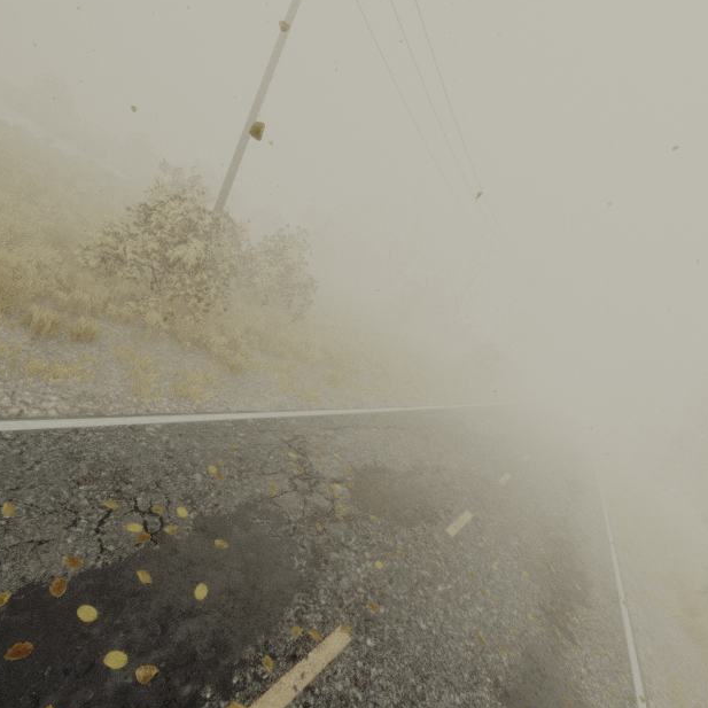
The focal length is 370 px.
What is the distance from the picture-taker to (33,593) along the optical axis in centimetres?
277

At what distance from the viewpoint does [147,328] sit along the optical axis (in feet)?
23.8

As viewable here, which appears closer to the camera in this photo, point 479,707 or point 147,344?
point 479,707

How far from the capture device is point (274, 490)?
5228 millimetres

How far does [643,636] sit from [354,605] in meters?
8.36

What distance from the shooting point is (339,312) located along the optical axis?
67.8 ft

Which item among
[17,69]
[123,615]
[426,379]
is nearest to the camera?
[123,615]

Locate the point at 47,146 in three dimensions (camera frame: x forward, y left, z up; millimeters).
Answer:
(16228, 13648, 9247)

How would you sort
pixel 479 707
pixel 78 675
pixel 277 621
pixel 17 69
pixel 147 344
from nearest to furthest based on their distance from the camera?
pixel 78 675 → pixel 277 621 → pixel 479 707 → pixel 147 344 → pixel 17 69

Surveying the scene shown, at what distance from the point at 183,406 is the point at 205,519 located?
7.94 feet

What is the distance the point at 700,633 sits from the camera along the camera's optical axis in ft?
32.4

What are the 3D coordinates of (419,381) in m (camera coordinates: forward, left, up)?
(17.99, -3.20, -1.35)

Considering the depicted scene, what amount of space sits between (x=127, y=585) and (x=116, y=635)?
0.39 m

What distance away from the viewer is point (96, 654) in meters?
2.67

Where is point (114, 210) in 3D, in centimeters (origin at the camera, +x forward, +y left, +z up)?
(1247, 819, 489)

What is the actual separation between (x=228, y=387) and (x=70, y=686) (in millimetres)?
5351

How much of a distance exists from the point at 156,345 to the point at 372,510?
17.1ft

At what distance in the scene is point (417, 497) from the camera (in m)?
7.39

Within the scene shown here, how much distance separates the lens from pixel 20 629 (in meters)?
2.56

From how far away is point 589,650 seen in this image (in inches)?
249

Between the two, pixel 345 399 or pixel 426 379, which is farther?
pixel 426 379
